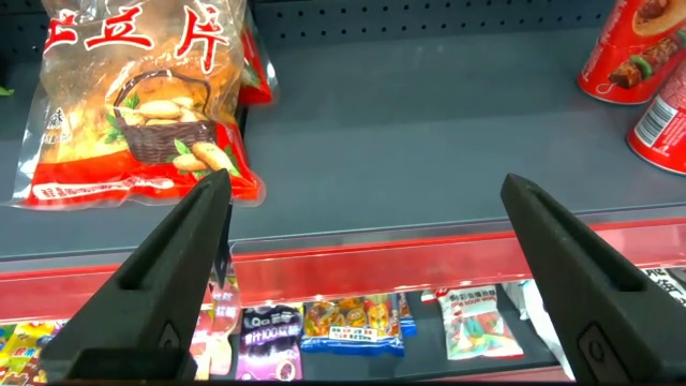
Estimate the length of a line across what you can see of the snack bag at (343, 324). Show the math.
Physical size ~ 14.7 cm
Edges: (304, 324), (399, 324)
Size in pixels = 399 - 304 = 95 px
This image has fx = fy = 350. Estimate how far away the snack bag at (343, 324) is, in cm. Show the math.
Distance from the camera = focal length * physical size / size in pixels = 350 * 14.7 / 95 = 54.2 cm
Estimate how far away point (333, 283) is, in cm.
23.9
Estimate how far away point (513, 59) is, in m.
0.385
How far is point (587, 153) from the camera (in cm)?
28.5
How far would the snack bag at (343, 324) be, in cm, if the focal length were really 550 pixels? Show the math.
Distance from the camera = focal length * physical size / size in pixels = 550 * 14.7 / 95 = 85.1 cm
